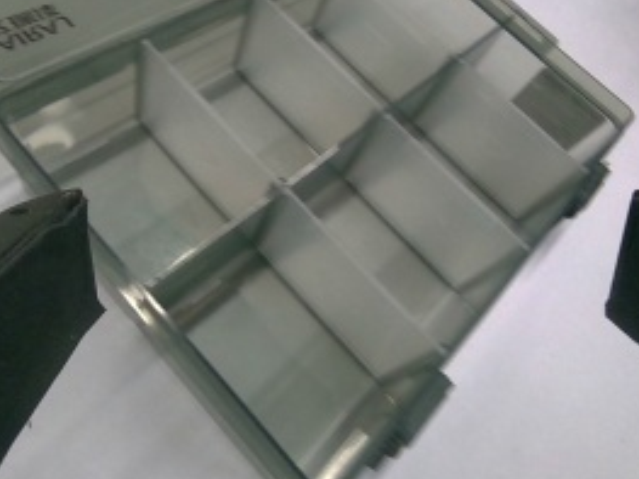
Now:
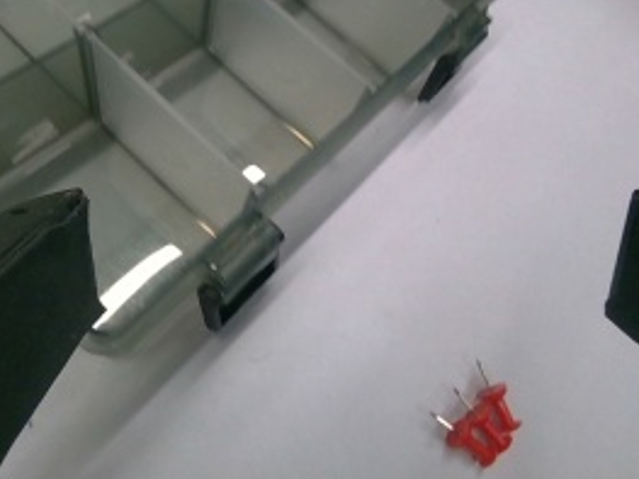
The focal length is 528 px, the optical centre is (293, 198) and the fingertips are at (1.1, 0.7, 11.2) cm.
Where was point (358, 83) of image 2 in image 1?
[510, 239]
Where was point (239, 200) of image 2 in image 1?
[411, 351]
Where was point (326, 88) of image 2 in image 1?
[465, 230]
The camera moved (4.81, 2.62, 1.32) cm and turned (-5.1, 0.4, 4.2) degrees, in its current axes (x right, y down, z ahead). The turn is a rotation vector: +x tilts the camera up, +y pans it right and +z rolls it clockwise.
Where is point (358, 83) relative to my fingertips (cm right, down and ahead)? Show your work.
Same point in image 1: (510, 239)
Lens distortion: small
Without the rotation = (510, 239) rotated by (5.1, -0.4, -4.2) degrees = (506, 176)
Parallax in x = 506 - 358 = 148 px
Pixels from centre = 506 - 293 = 213 px
Depth = (focal length · move right - pixels from centre · move ahead) / parallax = (528 · 4.81 - 213 · 1.32) / 148 = (2539.68 - 281.16) / 148 = 2258.52 / 148 = 15.3 cm
Right of the camera = (x - centre x) · depth / focal length = (358 - 293) · 15.3 / 528 = 1.9 cm
Down from the camera = (y - centre y) · depth / focal length = (83 - 198) · 15.3 / 528 = -3.3 cm
Offset = (right, down, depth) - fingertips = (1.9, -3.3, 15.3) - (1.1, 0.7, 11.2) = (0.8, -4.0, 4.1) cm
If I closed now, would that point be between the fingertips? no
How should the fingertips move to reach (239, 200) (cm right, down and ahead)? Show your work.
Same point in image 1: (411, 351)
Lens distortion: small
Without the rotation = (411, 351) rotated by (5.1, -0.4, -4.2) degrees = (414, 292)
Parallax in x = 414 - 239 = 175 px
Pixels from centre = 414 - 293 = 121 px
Depth = (focal length · move right - pixels from centre · move ahead) / parallax = (528 · 4.81 - 121 · 1.32) / 175 = (2539.68 - 159.72) / 175 = 2379.96 / 175 = 13.6 cm
Right of the camera = (x - centre x) · depth / focal length = (239 - 293) · 13.6 / 528 = -1.4 cm
Down from the camera = (y - centre y) · depth / focal length = (200 - 198) · 13.6 / 528 = 0.1 cm
Offset = (right, down, depth) - fingertips = (-1.4, 0.1, 13.6) - (1.1, 0.7, 11.2) = (-2.5, -0.6, 2.4) cm
If I closed now, would that point be between the fingertips? no
